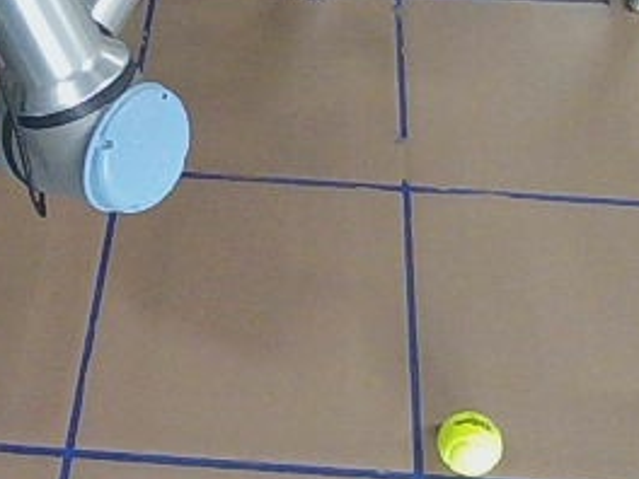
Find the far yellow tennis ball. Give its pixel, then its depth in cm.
(470, 443), 97.0 cm
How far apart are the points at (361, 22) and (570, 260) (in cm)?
50.0
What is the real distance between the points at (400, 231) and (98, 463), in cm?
49.0
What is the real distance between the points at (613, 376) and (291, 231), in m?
0.43
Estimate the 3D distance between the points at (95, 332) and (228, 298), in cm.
17.1
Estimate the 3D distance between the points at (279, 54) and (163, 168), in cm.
62.1
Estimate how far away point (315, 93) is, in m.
1.34
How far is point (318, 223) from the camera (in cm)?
120.2
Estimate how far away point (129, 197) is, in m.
0.78
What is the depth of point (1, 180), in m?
1.25
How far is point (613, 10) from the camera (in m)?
1.43
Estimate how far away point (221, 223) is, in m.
1.20
